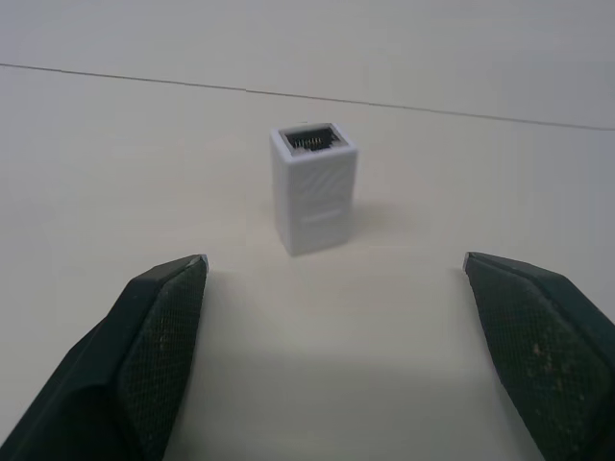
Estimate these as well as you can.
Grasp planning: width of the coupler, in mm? ~24mm
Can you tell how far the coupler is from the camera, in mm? ~106mm
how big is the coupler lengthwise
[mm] ~40mm
